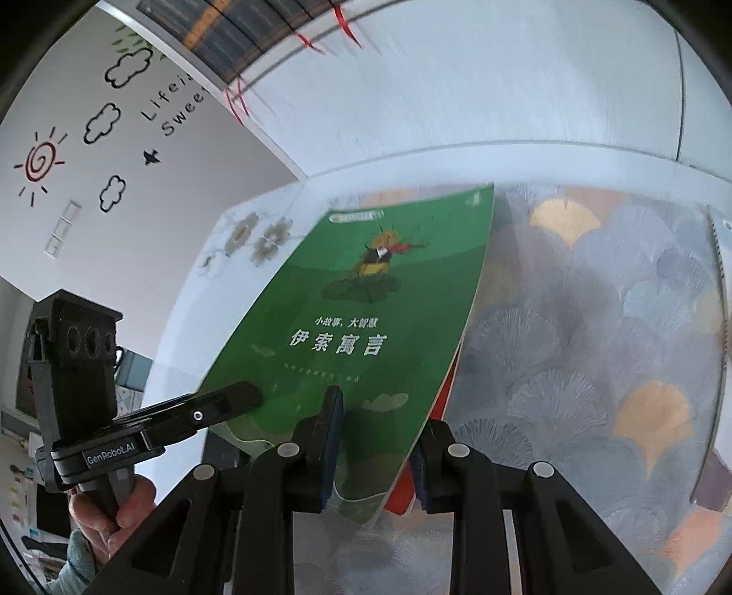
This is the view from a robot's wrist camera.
Query: Out of the spot at [330, 247] and the spot at [598, 396], which is closer in?
Result: The spot at [598, 396]
Query: For this image, determine the depth of the tablecloth at [594, 320]. Measure in centimetres. No need to be exact. Spell it out.
Result: Twelve centimetres
Query: Find the distance between the spot at [466, 269] and the camera. Measure in centimetres. No need to be exact. Spell it out.
Result: Fifteen centimetres
Query: Which is closest to the camera between the spot at [317, 468] and the spot at [324, 542]?
Result: The spot at [317, 468]
